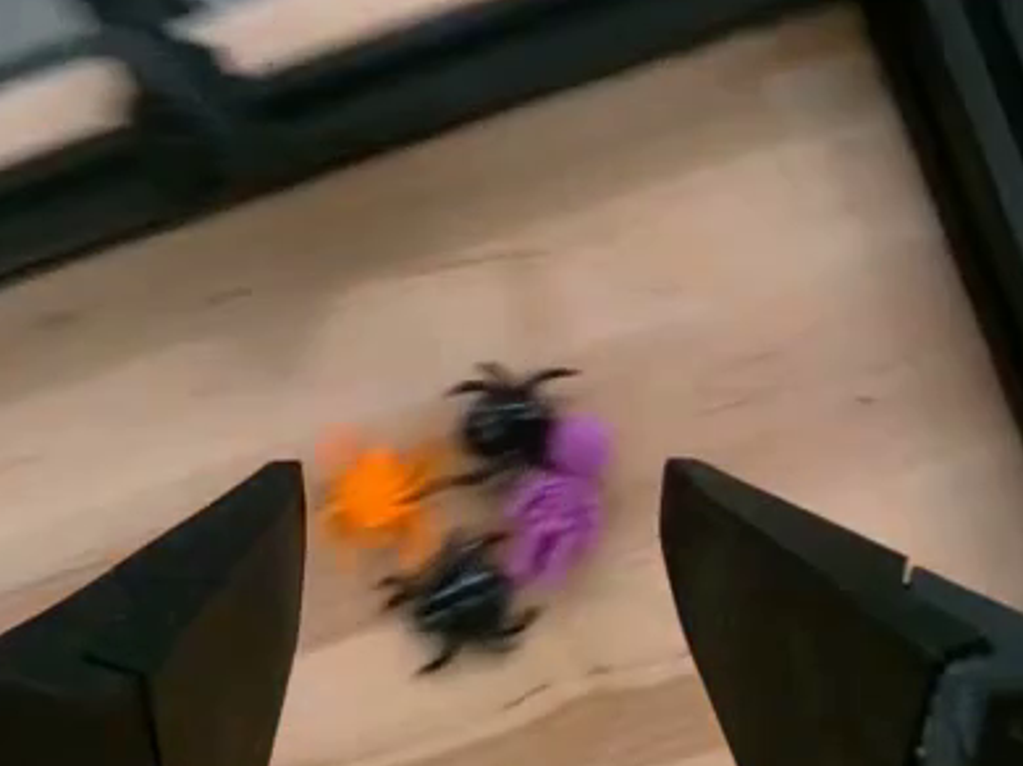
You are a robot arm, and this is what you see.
Which direction, right or left in the image, do you nudge the purple skeleton to move it farther from the orange spider near [379, 481]?
Answer:
right
If I drag the purple skeleton straight toward the orange spider near [379, 481], which way does it move in the image, right or left?
Answer:
left
